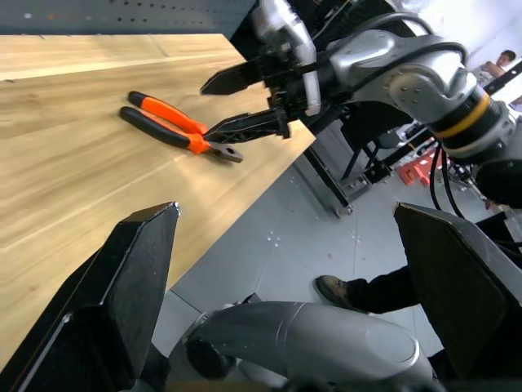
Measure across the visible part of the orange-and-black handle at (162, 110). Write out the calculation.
Actual span ≈ 9.3 cm
Edges: (130, 93), (204, 133)
Span in the image = √((204 - 130)² + (133 - 93)²) = 84 px
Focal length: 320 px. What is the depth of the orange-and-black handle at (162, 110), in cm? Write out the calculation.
Depth = focal length · actual span / span in the image = 320 · 9.3 / 84 = 35.4 cm
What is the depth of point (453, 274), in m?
0.076
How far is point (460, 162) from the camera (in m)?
0.335
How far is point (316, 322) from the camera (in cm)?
39.8
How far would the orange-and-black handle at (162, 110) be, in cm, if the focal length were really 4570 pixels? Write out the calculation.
Depth = focal length · actual span / span in the image = 4570 · 9.3 / 84 = 506.0 cm
